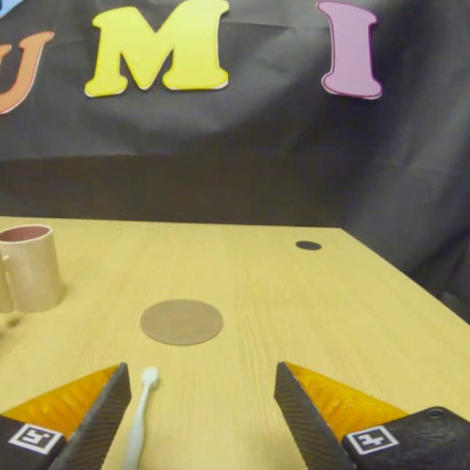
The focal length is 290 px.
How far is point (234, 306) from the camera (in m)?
0.375
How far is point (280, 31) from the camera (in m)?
0.524
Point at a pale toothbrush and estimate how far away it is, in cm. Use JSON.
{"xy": [130, 450], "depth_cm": 15.0}
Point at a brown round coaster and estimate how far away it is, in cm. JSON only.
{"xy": [180, 322], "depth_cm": 33.5}
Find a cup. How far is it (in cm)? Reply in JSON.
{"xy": [26, 268], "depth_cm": 29.6}
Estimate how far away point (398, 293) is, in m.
0.398
